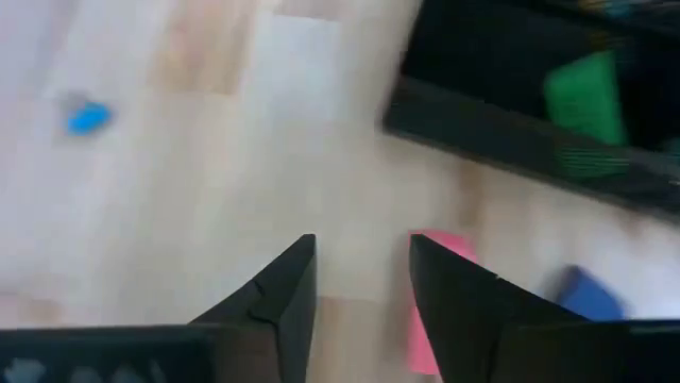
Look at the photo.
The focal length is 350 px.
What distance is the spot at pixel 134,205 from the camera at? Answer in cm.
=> 13.6
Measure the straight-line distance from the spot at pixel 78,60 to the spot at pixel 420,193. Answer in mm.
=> 166
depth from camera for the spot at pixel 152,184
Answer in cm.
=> 13.9
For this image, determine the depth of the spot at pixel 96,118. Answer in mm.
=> 144
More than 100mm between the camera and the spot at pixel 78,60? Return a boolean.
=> true
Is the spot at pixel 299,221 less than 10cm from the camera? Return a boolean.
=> false
